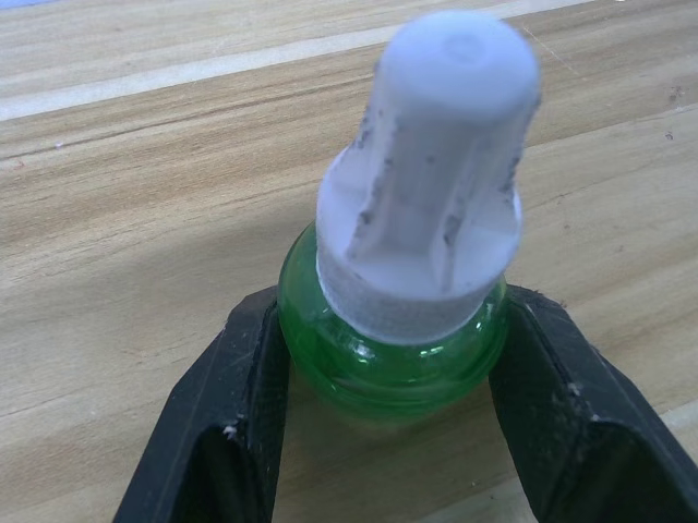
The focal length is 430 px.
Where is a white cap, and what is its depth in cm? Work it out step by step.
Location: (394, 267)
Endpoints: (332, 164), (514, 188)
Size in the image = √((514 - 332)² + (188 - 164)²) = 184 px
Physical size ≈ 2.5 cm
Depth = focal length × physical size / size in the image = 430 × 2.5 / 184 = 5.8 cm
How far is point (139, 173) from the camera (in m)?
0.123
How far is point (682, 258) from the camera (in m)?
0.118
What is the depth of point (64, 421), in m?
0.095
